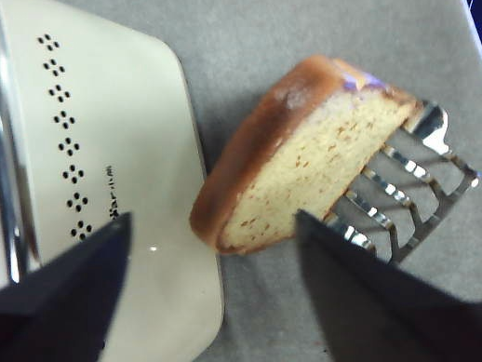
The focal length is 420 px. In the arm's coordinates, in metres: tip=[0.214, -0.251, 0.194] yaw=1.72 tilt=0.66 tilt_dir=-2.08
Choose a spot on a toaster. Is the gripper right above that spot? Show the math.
Toaster: at (52, 122)
Where the gripper would land: (362, 188)
Gap right in the image: about -0.103 m
Gap up in the image: about 0.040 m
Image right, in the arm's axes = (cos(yaw), sin(yaw)) = (cos(1.72), sin(1.72)) = (-0.149, 0.989)
Image up, in the arm's axes = (-sin(yaw), cos(yaw)) = (-0.989, -0.149)
Move = gap right * image right + gap up * image up = -0.103 * (-0.149, 0.989) + 0.040 * (-0.989, -0.149) = (-0.024, -0.108) m
Goal = tip + move = (0.214, -0.251) + (-0.024, -0.108) = (0.190, -0.359) m
Length of the move = sqrt((-0.024)^2 + (-0.108)^2) = 0.111 m
Lined up (within 0.02 m)? 0.111 >= 0.02, so no
